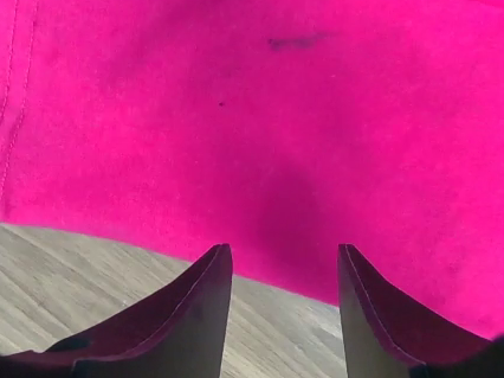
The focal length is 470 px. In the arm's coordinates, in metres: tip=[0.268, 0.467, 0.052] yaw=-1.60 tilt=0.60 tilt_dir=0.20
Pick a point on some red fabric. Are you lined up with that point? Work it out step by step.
Red fabric: at (428, 87)
Going straight down, the gripper lands at: (295, 226)
Gap right in the picture ≈ 0.046 m
Gap up in the picture ≈ 0.050 m
Picture right, in the arm's axes = (cos(yaw), sin(yaw)) = (cos(-1.60), sin(-1.60)) = (-0.029, -1.000)
Picture up, in the arm's axes = (-sin(yaw), cos(yaw)) = (1.000, -0.029)
Move = gap right · picture right + gap up · picture up = 0.046 · (-0.029, -1.000) + 0.050 · (1.000, -0.029) = (0.049, -0.047) m
New position = tip + move = (0.268, 0.467) + (0.049, -0.047) = (0.317, 0.420) m
Distance to move = √(0.049² + (-0.047)²) = 0.068 m
Lined up (within 0.02 m)? 0.068 ≥ 0.02, so no
